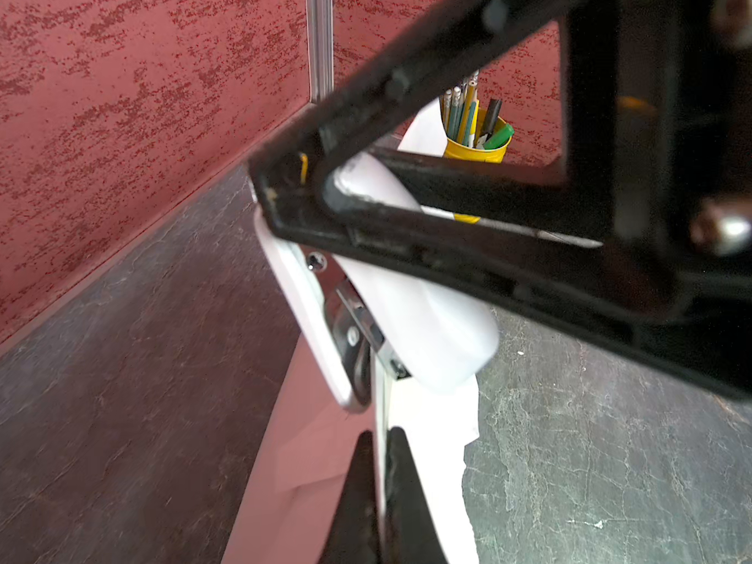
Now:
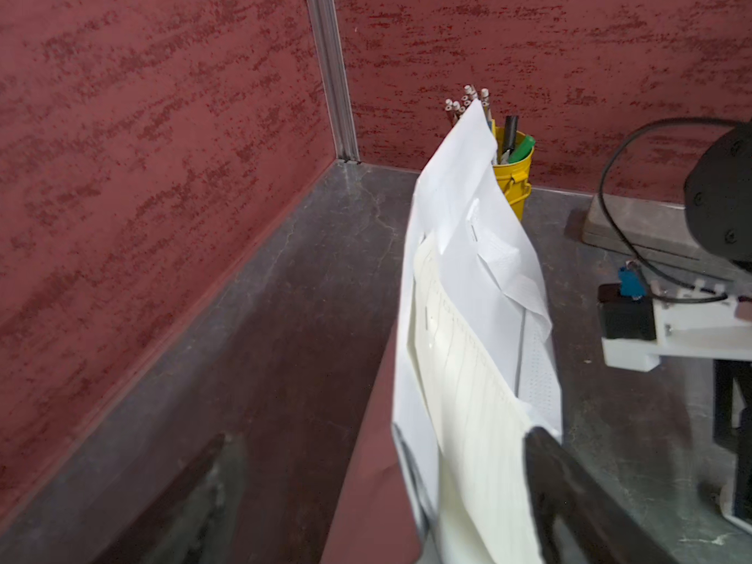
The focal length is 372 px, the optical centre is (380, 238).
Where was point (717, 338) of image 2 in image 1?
moved
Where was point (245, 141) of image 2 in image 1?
[210, 64]
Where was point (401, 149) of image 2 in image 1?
hidden
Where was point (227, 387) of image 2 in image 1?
[161, 327]
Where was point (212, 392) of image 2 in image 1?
[144, 329]
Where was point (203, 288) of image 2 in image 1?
[146, 217]
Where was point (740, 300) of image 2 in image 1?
moved
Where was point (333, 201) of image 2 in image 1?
hidden
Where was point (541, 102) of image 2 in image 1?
[526, 90]
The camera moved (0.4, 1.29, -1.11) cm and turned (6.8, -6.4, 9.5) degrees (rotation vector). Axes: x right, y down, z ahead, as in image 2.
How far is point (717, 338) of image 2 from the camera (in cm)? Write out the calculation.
Same point in image 1: it moved, so can't triangulate
Depth ≈ 21.5 cm
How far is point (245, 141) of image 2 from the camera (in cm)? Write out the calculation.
Same point in image 1: (210, 64)
Lens distortion: small, but non-square pixels can throw off triangulation
Depth ≈ 52.0 cm
